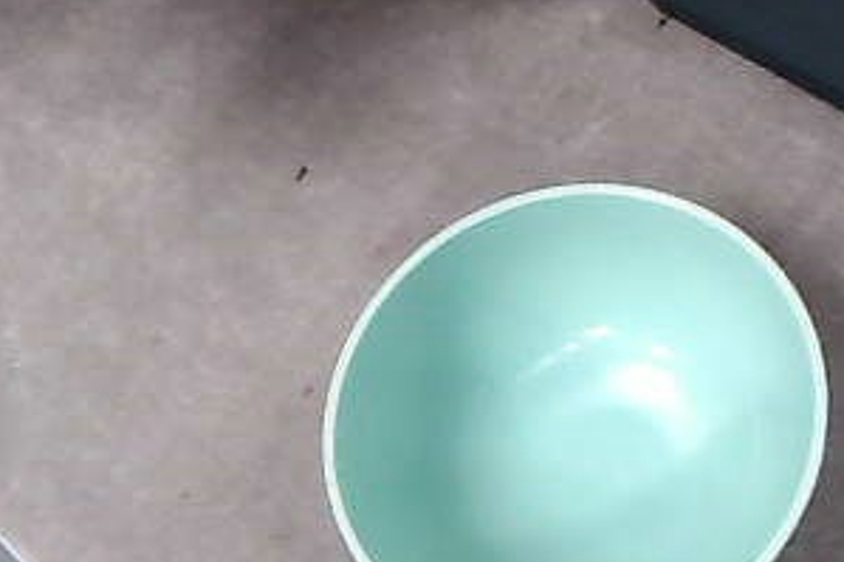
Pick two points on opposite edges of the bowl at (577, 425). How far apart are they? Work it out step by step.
Physical size ≈ 11.5 cm
Edges: (326, 423), (825, 423)
Size in pixels = 825 - 326 = 499 px
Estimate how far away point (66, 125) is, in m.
0.456
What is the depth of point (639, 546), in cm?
33.3
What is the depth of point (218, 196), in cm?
42.3
